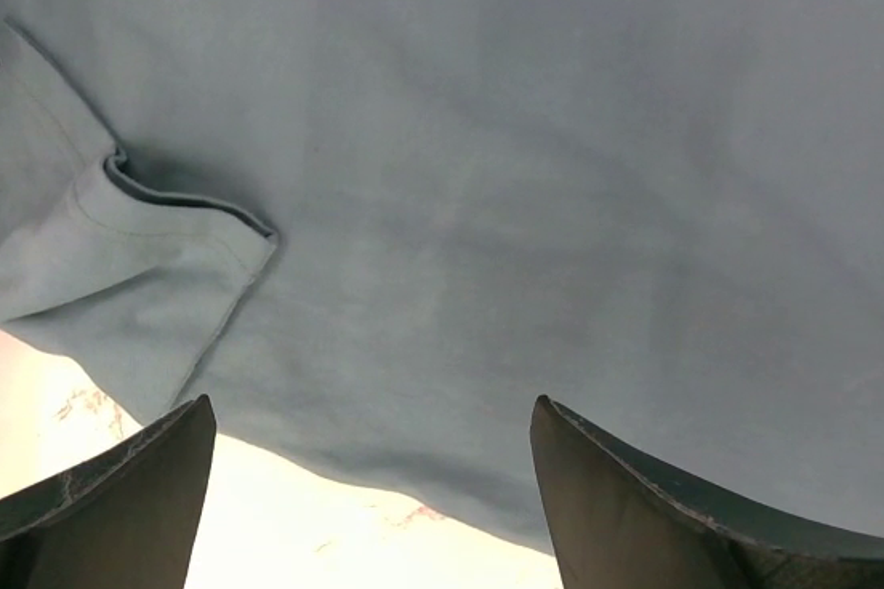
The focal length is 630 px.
[request] Tell me the sideways offset of the blue-grey cloth located at [585, 175] relative to the end effector. Answer in m. A rough figure will do.
[reply] 0.07 m to the right.
[request] Distance from the jaw tips to the blue-grey cloth located at [585, 175] along the approach axis? Answer in m. A rough figure will do.
[reply] About 0.09 m.
